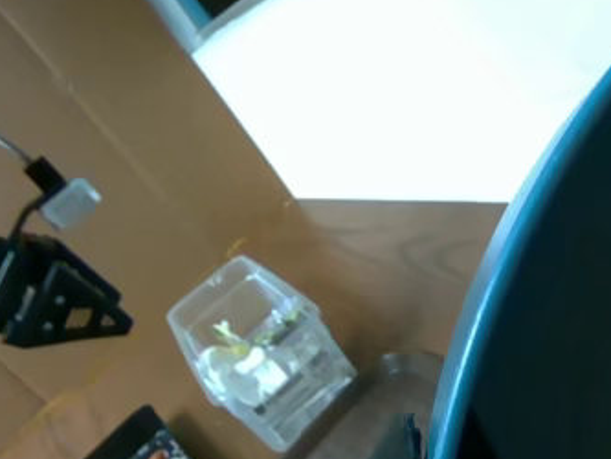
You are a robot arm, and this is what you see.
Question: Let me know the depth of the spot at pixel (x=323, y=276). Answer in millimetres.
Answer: 892 millimetres

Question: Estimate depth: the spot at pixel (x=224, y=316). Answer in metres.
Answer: 0.866 metres

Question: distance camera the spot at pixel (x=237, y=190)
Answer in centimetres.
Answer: 125.7 centimetres

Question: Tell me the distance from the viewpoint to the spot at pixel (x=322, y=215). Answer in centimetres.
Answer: 111.7 centimetres

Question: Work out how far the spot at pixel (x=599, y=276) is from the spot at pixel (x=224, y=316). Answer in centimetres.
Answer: 79.0 centimetres

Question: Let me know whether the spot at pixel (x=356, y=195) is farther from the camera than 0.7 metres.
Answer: yes

